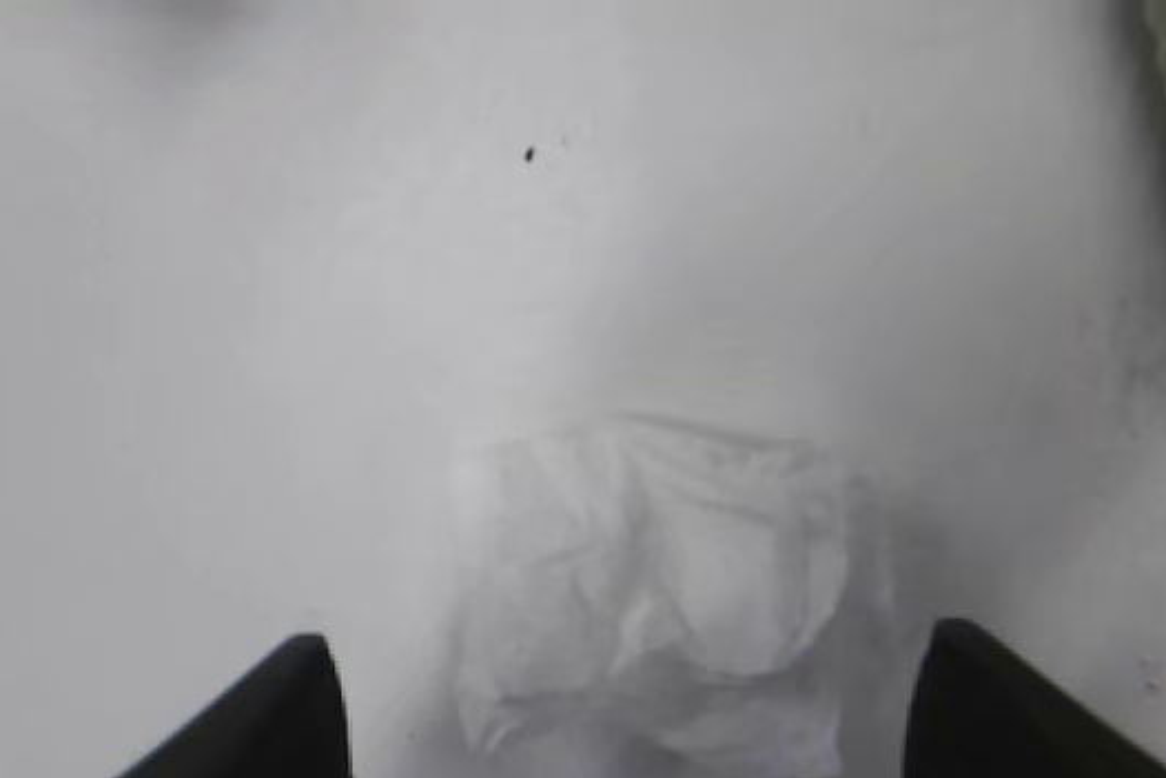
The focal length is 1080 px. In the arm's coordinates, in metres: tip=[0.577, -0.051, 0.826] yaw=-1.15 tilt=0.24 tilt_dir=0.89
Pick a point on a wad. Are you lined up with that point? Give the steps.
Wad: at (657, 588)
Spot straight below the gripper: (651, 626)
Error right in the image ≈ 0.000 m
Error up in the image ≈ 0.005 m
Image right, in the arm's axes = (cos(yaw), sin(yaw)) = (cos(-1.15), sin(-1.15)) = (0.408, -0.913)
Image up, in the arm's axes = (-sin(yaw), cos(yaw)) = (0.913, 0.408)
Move = error right × image right + error up × image up = 0.000 × (0.408, -0.913) + 0.005 × (0.913, 0.408) = (0.005, 0.002) m
New position = tip + move = (0.577, -0.051) + (0.005, 0.002) = (0.582, -0.049) m
Distance to move = √(0.005² + 0.002²) = 0.005 m
Lined up (within 0.02 m)? 0.005 < 0.02, so yes
